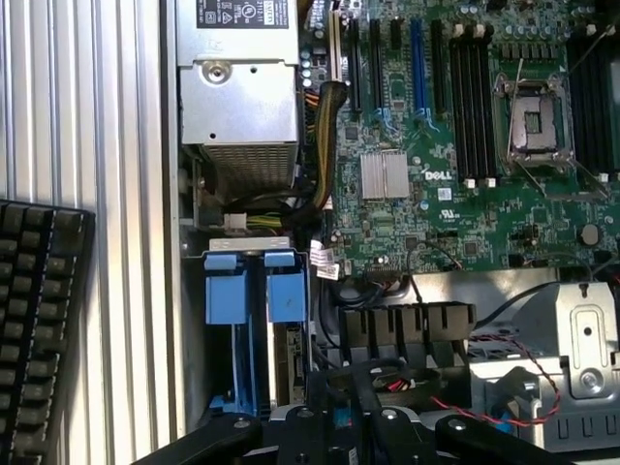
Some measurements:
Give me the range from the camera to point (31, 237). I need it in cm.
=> 31.6 centimeters
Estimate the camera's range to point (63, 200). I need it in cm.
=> 35.5 centimeters
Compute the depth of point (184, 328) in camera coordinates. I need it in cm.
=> 19.7 centimeters
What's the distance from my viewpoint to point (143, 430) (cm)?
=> 35.3 centimeters
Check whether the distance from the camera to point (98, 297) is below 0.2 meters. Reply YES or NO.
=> NO
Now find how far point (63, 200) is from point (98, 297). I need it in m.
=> 0.098 meters
